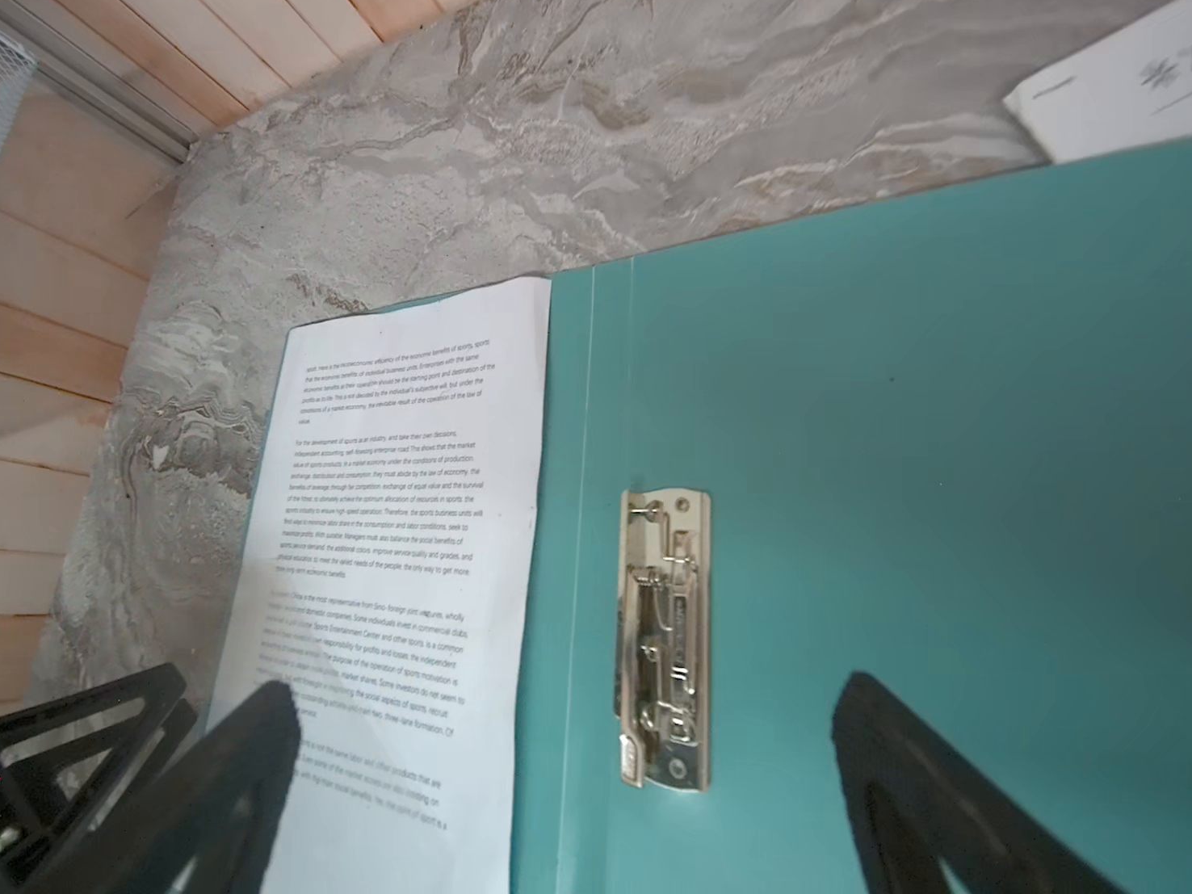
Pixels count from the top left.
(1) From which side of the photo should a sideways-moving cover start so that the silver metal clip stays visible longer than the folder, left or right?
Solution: right
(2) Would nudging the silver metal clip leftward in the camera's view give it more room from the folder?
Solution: yes
